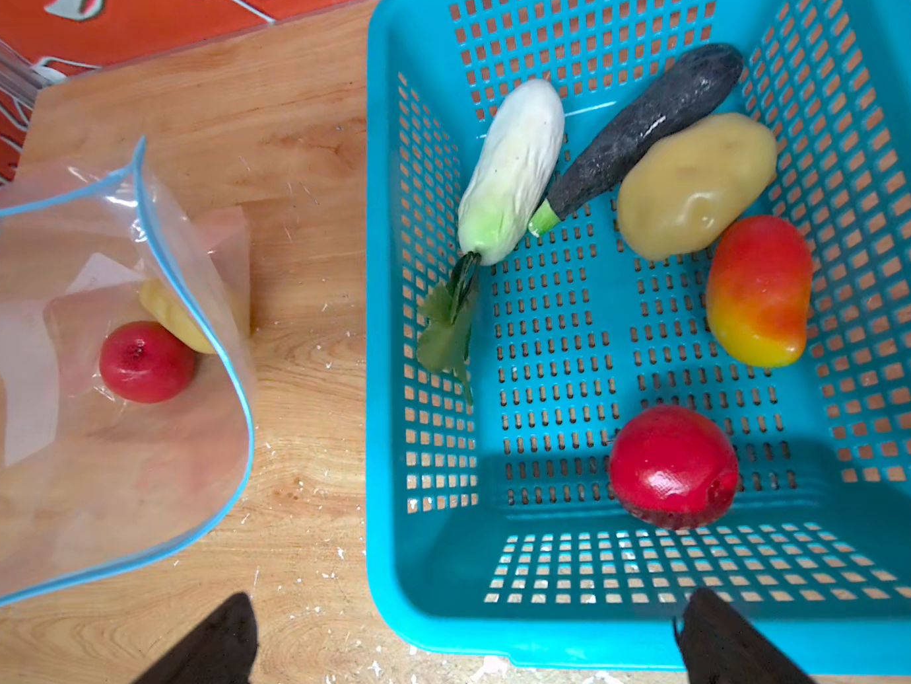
The fruit located at (758, 291) — how long is it in centimeters? Leave out the unit.
8
Could a parallel gripper set to 10 centimetres close around the basket potato located at (696, 184)?
Yes.
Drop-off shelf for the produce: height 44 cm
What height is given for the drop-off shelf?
The height given is 44 cm.
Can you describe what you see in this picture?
A blue plastic basket of fake-looking fruit and vegetables sits on a wooden surface beside an open clear zip bag with a few items in it.
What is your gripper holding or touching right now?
My gripper isn't holding anything.
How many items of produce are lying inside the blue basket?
There are five.
Tell me how far into the scene the basket potato located at (696, 184) sits, measured from the camera. Give it in centimeters. Leave out the unit.
25
